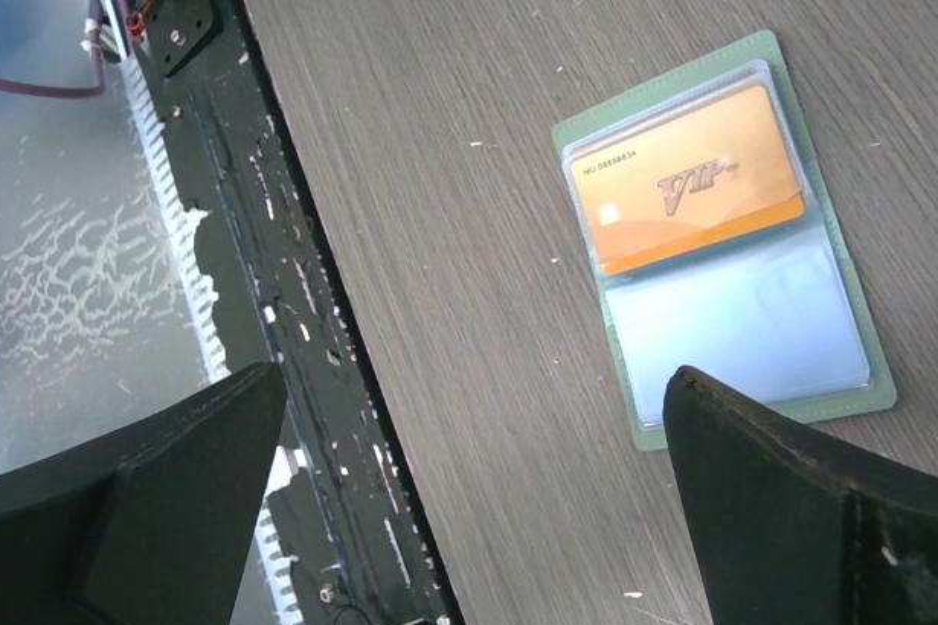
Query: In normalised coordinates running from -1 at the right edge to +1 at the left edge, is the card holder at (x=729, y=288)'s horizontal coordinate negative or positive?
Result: Negative
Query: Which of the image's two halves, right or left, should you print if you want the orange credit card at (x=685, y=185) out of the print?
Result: Left
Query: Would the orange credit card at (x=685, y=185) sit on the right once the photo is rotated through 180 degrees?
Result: No
